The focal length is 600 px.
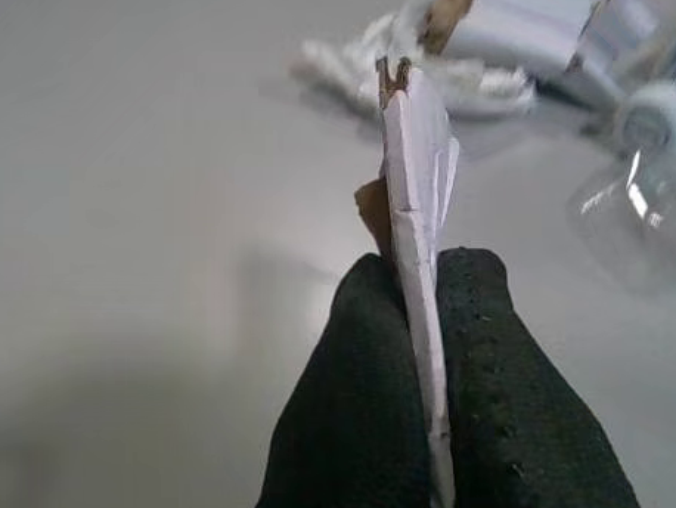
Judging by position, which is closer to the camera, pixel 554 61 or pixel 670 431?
pixel 670 431

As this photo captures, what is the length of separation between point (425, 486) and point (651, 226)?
0.666ft

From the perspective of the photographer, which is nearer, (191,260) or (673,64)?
(191,260)

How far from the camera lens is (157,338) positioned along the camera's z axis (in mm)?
186

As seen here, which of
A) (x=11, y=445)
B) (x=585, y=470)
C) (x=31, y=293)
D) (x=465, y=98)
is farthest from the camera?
(x=465, y=98)

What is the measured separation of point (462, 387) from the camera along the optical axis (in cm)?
6.5

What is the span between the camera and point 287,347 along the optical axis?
0.610 feet

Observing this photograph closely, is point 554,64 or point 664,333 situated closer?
point 664,333

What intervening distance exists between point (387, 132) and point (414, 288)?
2.2cm

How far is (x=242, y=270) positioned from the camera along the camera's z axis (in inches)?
8.07

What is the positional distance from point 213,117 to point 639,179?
0.179 m

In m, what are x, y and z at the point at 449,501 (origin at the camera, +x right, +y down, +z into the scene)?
(0.011, 0.026, 0.063)

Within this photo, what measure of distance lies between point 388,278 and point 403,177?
0.015m

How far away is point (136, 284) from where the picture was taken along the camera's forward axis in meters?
0.199

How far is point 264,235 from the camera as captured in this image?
215 millimetres

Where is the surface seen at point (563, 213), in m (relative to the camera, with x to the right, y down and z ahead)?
(0.086, -0.015, 0.229)

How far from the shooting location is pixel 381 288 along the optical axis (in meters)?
0.079

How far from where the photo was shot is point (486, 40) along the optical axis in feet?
0.843

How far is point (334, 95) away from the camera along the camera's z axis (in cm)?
27.1

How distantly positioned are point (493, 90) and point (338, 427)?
0.720 feet

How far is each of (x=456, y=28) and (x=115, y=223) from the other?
162 mm

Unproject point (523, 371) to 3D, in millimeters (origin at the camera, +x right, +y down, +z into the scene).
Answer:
(20, 13, 65)

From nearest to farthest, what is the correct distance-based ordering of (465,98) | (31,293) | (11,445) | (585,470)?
1. (585,470)
2. (11,445)
3. (31,293)
4. (465,98)
